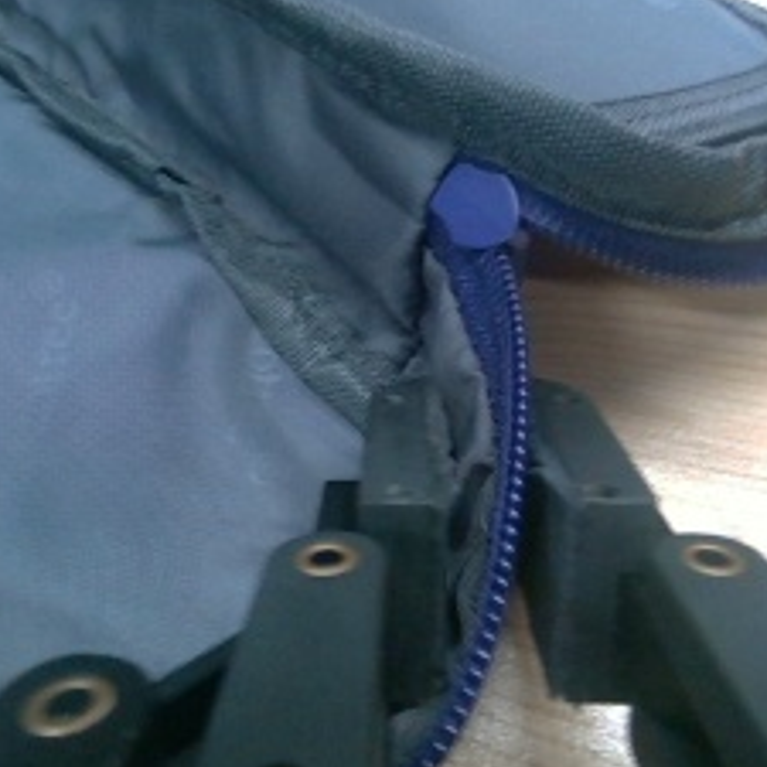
Q: Width across the blue slider, please. Measure in centimetres. Roughly is fine. Answer in a sentence.
A: Measured across, the blue slider comes to 1 centimeter.
Q: What's the range from the camera to the blue slider (centimetres)? Roughly is fine. Answer in a sentence.
A: The estimated depth of the blue slider from the camera is 9 centimeters.
